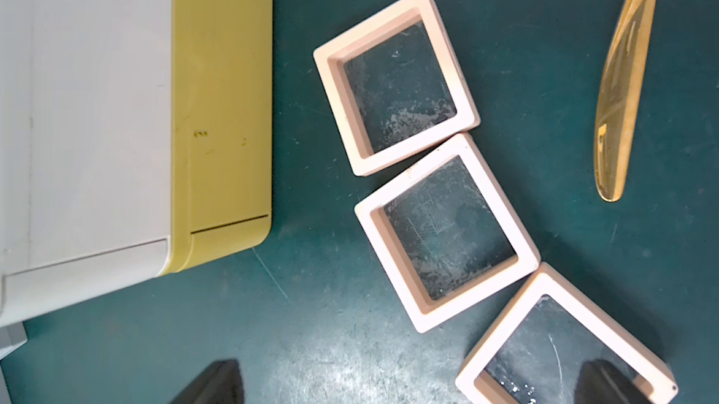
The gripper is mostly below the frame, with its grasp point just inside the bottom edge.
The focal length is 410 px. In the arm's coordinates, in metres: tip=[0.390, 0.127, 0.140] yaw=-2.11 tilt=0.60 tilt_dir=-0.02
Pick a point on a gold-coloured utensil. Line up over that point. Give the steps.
Gold-coloured utensil: pixel (630, 29)
Spot straight below the gripper: (481, 280)
Offset right in the picture ≈ 0.068 m
Offset up in the picture ≈ 0.113 m
Picture right, in the arm's axes = (cos(yaw), sin(yaw)) = (cos(-2.11), sin(-2.11)) = (-0.513, -0.858)
Picture up, in the arm's axes = (-sin(yaw), cos(yaw)) = (0.858, -0.513)
Move = offset right × picture right + offset up × picture up = 0.068 × (-0.513, -0.858) + 0.113 × (0.858, -0.513) = (0.062, -0.116) m
Goal = tip + move = (0.390, 0.127) + (0.062, -0.116) = (0.452, 0.011) m
Distance to move = √(0.062² + (-0.116)²) = 0.132 m
Lined up to begin with (within 0.02 m)? 0.132 ≥ 0.02, so no
